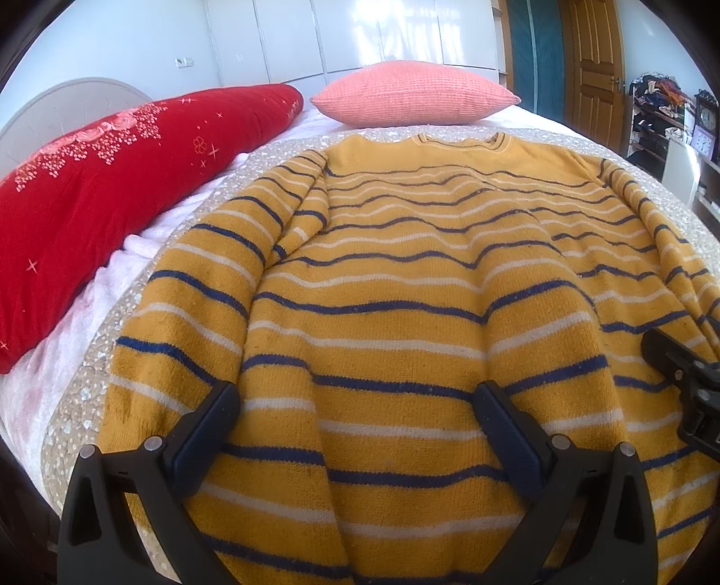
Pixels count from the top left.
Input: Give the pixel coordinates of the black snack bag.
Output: no black snack bag in view
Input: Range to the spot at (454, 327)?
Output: 11.7cm
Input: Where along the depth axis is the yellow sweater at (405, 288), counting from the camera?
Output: 13.7cm
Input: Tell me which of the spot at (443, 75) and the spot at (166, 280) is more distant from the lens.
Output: the spot at (443, 75)
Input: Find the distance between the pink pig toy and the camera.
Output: not in view
